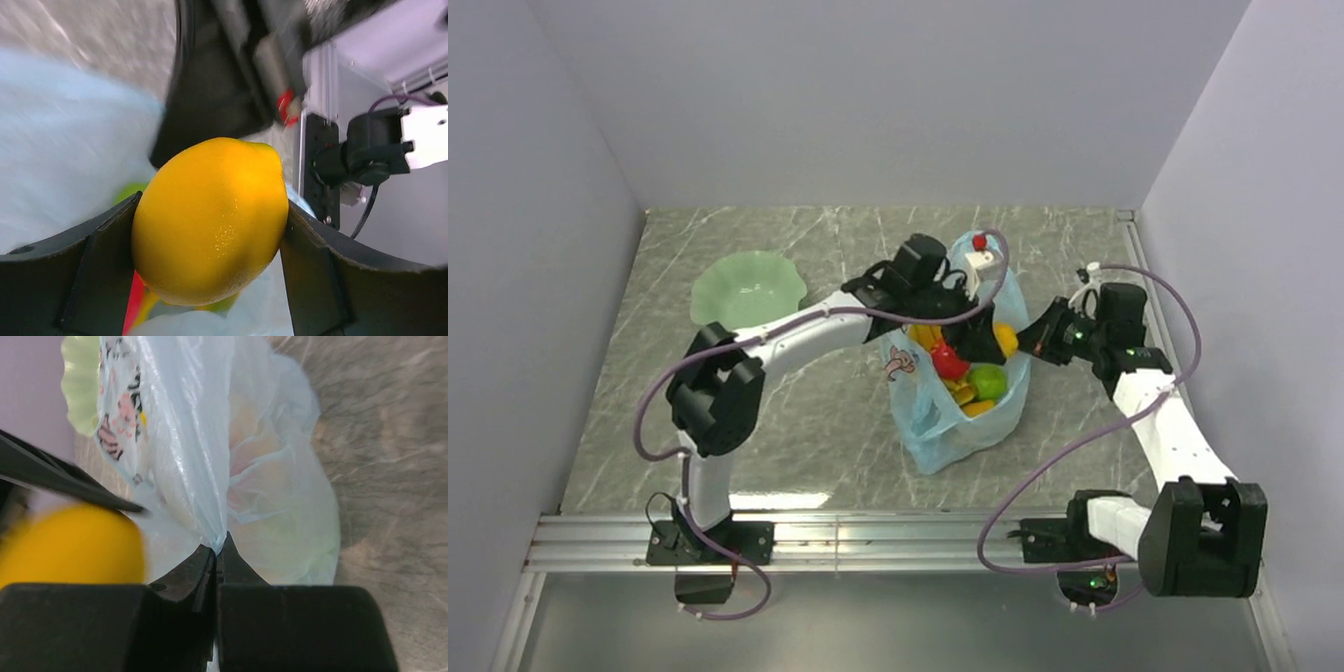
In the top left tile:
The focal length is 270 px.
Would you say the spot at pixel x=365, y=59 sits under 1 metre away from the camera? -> Yes.
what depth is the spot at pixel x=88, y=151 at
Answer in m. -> 0.30 metres.
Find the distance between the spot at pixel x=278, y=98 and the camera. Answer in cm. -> 14 centimetres.
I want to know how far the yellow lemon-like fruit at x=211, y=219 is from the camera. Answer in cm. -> 10 centimetres.
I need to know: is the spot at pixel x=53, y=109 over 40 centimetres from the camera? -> No.
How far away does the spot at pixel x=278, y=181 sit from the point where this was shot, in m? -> 0.12 metres.
